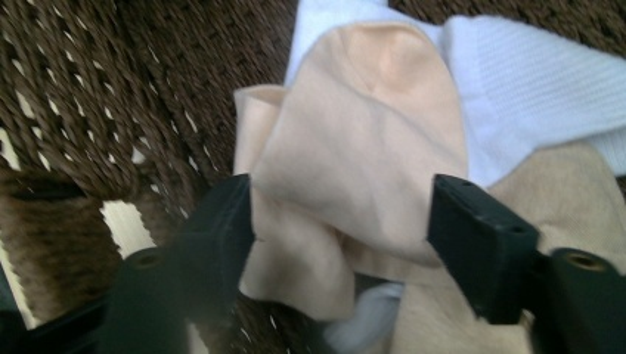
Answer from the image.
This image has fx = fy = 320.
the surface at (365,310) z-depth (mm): 157
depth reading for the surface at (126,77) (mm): 155
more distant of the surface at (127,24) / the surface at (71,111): surface at (127,24)
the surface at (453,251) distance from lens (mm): 84
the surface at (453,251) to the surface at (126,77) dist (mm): 161
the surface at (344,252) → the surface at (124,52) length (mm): 156
